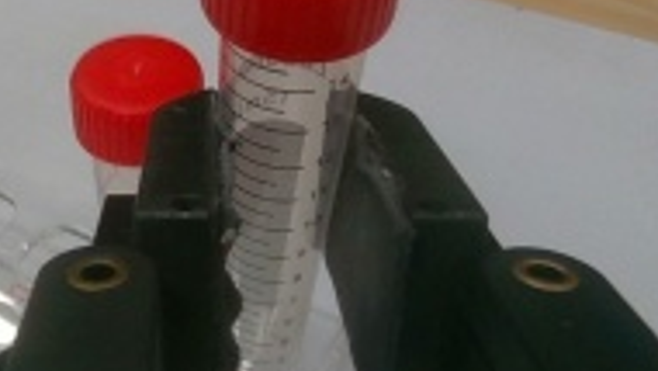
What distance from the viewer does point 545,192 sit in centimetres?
28.7

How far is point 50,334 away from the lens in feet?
0.201

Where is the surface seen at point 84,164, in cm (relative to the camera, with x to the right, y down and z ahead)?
(-9.2, -0.8, 27.5)

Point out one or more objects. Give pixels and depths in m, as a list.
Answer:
- red-capped tube (299, 133): 0.074 m

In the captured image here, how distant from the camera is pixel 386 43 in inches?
13.73

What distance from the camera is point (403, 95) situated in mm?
322

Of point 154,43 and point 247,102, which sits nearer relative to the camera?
point 247,102

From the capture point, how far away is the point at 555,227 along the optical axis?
27.4 cm

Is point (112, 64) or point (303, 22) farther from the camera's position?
point (112, 64)

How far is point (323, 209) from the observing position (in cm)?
8.7

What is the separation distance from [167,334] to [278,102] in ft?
0.090

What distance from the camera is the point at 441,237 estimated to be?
77mm

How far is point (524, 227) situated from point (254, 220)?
203 mm

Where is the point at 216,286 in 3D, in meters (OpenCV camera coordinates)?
(-0.012, 0.010, 0.077)

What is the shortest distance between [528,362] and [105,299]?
36mm

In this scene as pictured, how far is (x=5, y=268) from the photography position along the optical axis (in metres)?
0.153

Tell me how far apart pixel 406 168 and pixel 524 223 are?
0.201m

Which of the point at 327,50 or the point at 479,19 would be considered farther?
the point at 479,19
